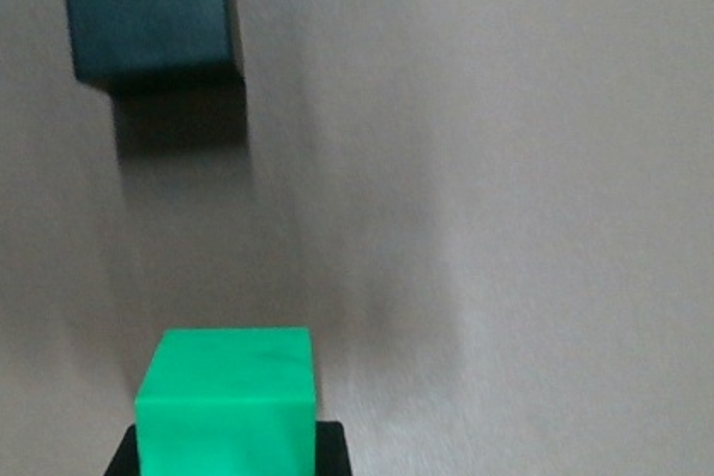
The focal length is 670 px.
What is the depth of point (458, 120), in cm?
17.3
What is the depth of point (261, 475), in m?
0.127
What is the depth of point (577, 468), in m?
0.177
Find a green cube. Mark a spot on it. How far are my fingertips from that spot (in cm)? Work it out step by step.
Where the fingertips would meet: at (234, 458), depth ~ 16.4 cm
Green cube: at (226, 398), depth ~ 12.7 cm
Ahead = object depth - fingertip depth = 12.7 - 16.4 = -3.7 cm
Right of the fingertips ~ 0.1 cm
Down from the fingertips ~ -2.5 cm
Straight-line distance = sqrt(ahead**2 + right**2 + down**2) = sqrt((-3.7)**2 + 0.1**2 + (-2.5)**2) = 4.5 cm
